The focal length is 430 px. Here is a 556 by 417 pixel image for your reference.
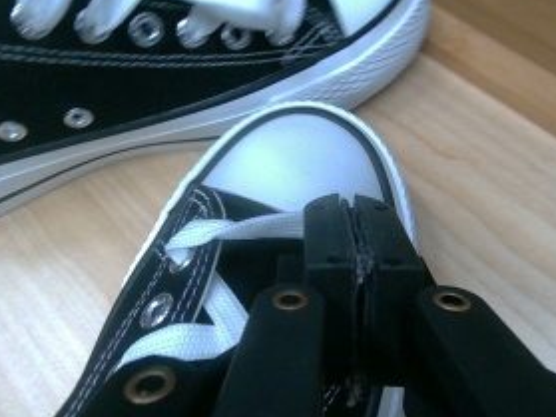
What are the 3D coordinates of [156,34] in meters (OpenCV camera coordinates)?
(-0.040, -0.058, 0.148)

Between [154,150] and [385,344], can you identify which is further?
[154,150]

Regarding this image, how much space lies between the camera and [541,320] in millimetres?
150

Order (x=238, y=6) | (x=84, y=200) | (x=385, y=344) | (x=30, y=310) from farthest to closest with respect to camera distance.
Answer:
(x=84, y=200) → (x=30, y=310) → (x=238, y=6) → (x=385, y=344)

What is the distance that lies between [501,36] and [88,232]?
8.23 inches

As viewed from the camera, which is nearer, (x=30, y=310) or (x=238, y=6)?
(x=238, y=6)

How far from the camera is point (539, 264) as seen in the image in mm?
160

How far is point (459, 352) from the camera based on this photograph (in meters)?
0.059

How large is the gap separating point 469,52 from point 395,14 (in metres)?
0.053

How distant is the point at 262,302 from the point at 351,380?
2.6 cm

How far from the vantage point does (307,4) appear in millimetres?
163

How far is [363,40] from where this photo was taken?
0.171 m

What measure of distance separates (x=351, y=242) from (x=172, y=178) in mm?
118

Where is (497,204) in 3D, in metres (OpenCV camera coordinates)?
(0.090, -0.002, 0.172)

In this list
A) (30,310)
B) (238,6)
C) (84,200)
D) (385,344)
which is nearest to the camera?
(385,344)

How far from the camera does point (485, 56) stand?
20.0 cm

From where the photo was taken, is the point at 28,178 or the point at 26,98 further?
the point at 28,178

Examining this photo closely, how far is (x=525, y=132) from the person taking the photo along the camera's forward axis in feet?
0.612

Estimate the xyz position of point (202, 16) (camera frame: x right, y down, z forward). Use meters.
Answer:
(-0.025, -0.064, 0.148)

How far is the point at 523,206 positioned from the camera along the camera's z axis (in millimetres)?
171

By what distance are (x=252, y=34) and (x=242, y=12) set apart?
0.016m

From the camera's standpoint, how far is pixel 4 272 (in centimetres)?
17.2

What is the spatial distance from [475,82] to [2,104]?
0.193 meters
